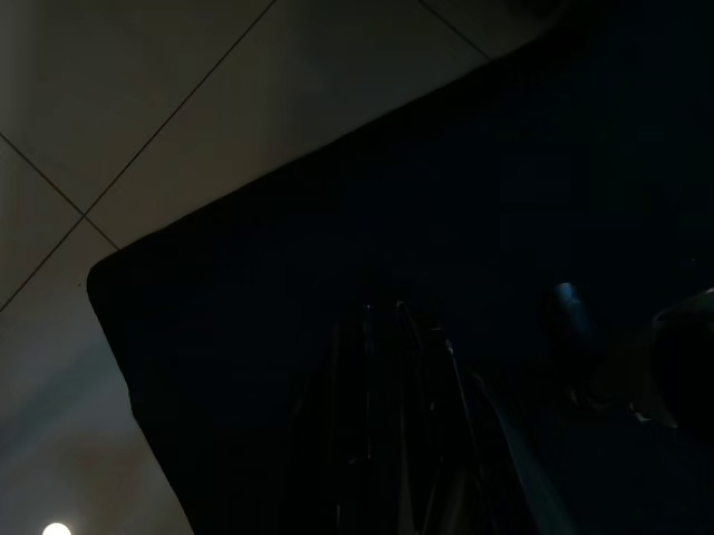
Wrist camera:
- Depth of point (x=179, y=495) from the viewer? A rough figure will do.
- roughly 68 cm
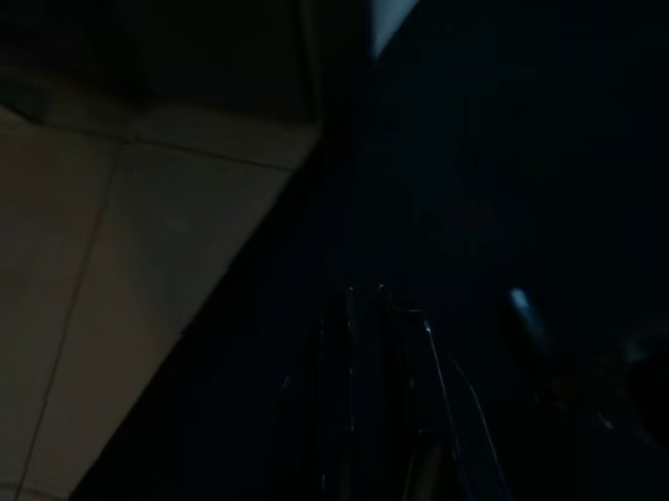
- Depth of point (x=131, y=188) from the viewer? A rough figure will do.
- roughly 79 cm
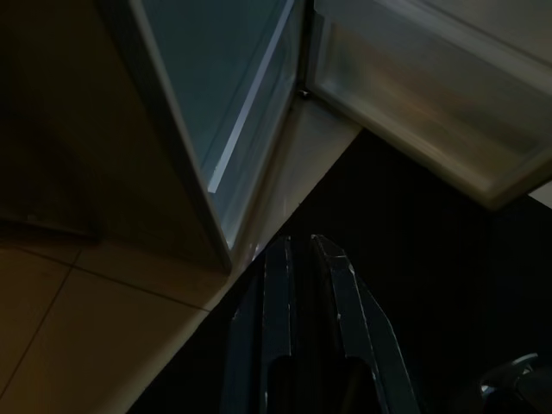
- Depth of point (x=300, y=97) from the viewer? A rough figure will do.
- roughly 89 cm
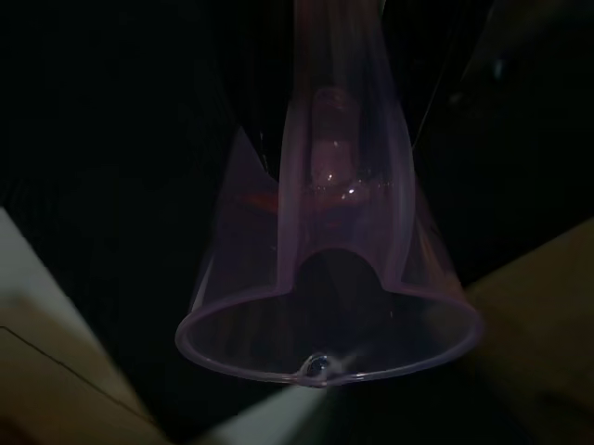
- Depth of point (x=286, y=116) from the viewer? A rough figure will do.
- roughly 7 cm
